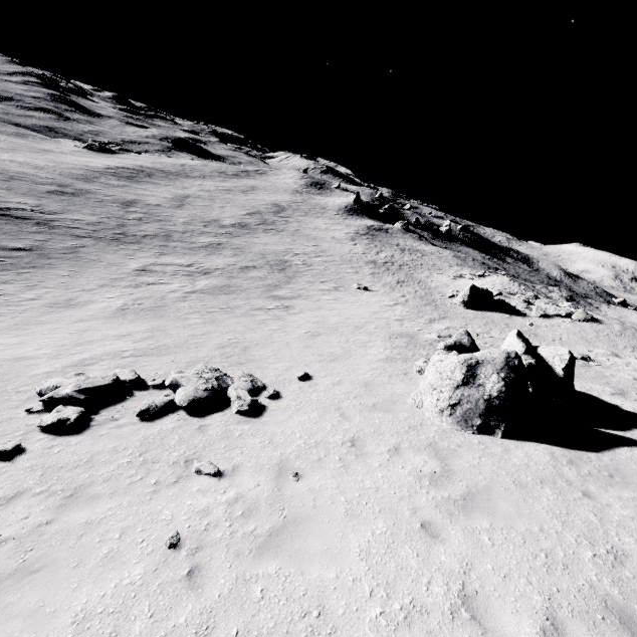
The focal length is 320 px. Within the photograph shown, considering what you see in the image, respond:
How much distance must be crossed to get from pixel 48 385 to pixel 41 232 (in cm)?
2591

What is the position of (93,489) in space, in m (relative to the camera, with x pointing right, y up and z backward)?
(-4.62, -3.53, -6.64)

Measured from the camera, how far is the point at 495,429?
957 cm

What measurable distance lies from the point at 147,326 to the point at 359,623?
1617 centimetres

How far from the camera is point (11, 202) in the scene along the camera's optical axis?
32233 mm

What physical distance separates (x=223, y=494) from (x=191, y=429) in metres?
2.76

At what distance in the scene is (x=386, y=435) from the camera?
9.23 meters

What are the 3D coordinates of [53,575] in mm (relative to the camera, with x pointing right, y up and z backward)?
(-4059, -3937, -4950)

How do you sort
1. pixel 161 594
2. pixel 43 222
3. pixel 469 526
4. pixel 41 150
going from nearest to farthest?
pixel 161 594, pixel 469 526, pixel 43 222, pixel 41 150

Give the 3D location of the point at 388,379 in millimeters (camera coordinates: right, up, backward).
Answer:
(2854, -2471, -13100)

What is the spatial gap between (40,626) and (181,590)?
5.68ft

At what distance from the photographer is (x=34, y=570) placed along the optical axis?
5009mm

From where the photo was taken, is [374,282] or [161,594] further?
[374,282]

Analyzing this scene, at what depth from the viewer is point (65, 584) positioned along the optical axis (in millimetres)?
4833

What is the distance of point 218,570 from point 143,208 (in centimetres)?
5105

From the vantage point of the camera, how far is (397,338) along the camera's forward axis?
19.5m

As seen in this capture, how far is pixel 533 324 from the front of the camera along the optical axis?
88.5 feet

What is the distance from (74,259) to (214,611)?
2865cm

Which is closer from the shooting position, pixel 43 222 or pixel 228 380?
pixel 228 380

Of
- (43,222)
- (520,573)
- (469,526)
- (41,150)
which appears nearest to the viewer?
(520,573)

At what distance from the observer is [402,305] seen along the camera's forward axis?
29225 millimetres

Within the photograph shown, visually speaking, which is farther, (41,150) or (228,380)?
(41,150)

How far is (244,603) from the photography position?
4.71m
